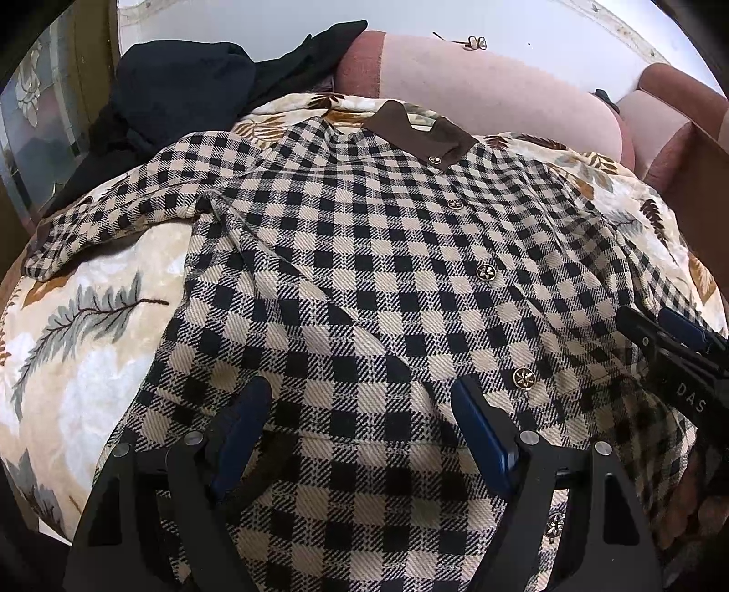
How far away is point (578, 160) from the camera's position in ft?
1.359

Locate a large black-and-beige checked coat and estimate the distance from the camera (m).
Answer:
(346, 273), 0.179 m

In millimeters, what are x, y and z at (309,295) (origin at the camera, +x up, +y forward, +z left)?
(5, 143, 27)

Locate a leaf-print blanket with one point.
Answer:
(82, 328)

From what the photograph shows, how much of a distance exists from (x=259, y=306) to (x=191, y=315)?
41mm

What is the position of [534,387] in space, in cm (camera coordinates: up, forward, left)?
(-4.6, 13.4, -9.8)

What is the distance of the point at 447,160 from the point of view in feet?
0.999

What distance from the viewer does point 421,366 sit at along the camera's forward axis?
0.150 m

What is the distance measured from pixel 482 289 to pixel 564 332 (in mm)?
71

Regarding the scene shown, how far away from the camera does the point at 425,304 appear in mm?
172

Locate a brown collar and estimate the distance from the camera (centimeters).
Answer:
[418, 136], 32.1 centimeters

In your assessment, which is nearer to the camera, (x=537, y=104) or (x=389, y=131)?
(x=389, y=131)

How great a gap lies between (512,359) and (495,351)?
0.038ft

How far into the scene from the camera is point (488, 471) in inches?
2.71

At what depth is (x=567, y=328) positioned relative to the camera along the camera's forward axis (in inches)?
6.52

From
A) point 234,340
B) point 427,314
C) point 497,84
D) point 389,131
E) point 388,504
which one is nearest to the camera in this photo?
point 388,504

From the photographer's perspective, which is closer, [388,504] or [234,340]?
[388,504]

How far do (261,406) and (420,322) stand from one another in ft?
0.342

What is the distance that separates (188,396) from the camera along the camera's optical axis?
11.8 cm

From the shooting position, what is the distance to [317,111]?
399 millimetres
